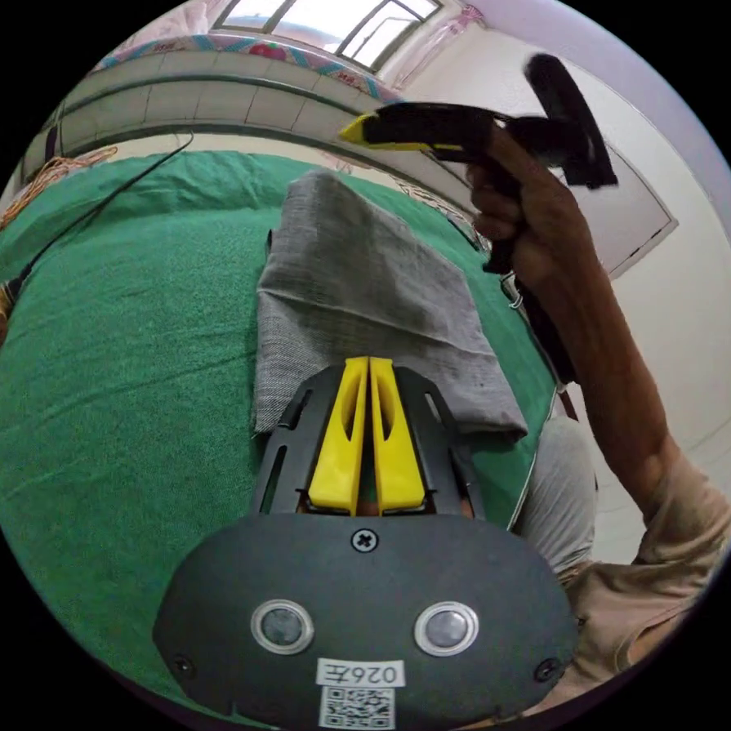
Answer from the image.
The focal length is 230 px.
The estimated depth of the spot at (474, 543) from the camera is 44 mm.
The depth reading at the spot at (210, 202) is 211 mm.
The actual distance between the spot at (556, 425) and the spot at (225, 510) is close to 508 mm.
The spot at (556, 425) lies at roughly 343 mm from the camera.
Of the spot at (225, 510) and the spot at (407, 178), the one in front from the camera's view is the spot at (225, 510).
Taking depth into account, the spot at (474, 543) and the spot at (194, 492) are 149 mm apart.
